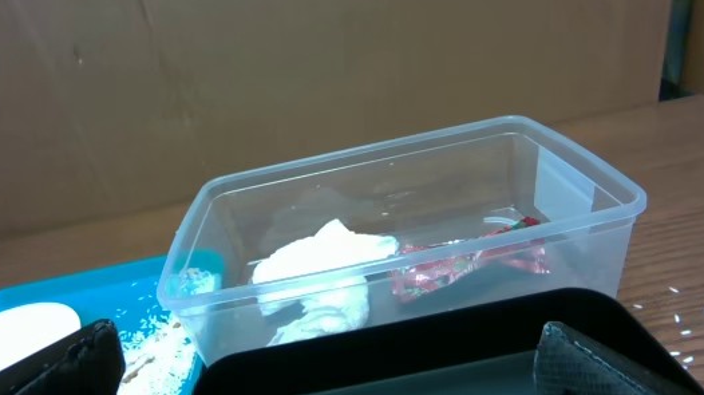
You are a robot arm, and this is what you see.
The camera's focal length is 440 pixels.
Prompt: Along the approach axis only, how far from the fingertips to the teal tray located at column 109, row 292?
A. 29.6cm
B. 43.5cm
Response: A

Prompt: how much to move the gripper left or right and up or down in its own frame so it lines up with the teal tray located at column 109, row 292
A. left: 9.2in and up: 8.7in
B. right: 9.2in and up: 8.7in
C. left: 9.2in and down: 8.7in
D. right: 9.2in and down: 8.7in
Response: C

